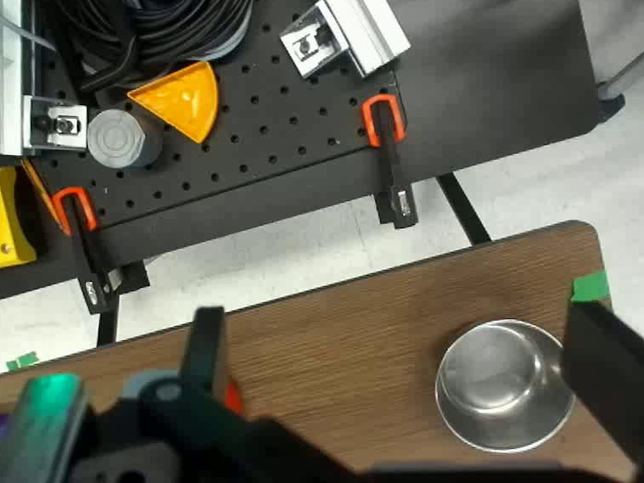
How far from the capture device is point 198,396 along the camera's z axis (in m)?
0.112

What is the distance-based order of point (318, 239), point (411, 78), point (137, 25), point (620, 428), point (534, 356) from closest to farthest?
1. point (620, 428)
2. point (137, 25)
3. point (411, 78)
4. point (534, 356)
5. point (318, 239)

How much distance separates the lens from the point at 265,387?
23.51 inches

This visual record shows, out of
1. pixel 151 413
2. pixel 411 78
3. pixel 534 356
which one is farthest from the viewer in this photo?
pixel 534 356

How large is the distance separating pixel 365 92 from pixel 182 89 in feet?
0.497

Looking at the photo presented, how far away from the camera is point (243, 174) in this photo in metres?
0.526

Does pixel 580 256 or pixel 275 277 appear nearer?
pixel 580 256

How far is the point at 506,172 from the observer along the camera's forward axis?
1258mm

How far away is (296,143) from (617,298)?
3.308 feet

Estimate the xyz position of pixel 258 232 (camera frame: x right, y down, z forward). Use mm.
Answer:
(-129, -19, 1253)

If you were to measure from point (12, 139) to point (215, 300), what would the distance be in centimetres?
81.4

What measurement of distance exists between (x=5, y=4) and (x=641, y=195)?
118.2 centimetres

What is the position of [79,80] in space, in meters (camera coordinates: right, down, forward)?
(-0.198, -0.132, 0.502)

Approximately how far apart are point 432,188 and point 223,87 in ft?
2.563

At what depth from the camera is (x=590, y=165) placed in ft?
4.127

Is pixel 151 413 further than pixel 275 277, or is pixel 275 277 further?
pixel 275 277

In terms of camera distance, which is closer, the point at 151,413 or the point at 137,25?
the point at 151,413

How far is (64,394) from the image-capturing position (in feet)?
0.346

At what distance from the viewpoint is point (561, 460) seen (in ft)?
2.002

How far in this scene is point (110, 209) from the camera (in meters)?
0.527

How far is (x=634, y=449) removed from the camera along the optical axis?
13.3 cm

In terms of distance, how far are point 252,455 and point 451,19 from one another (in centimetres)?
50.8

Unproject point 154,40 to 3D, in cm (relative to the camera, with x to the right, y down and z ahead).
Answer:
(-13.5, -16.2, 50.0)
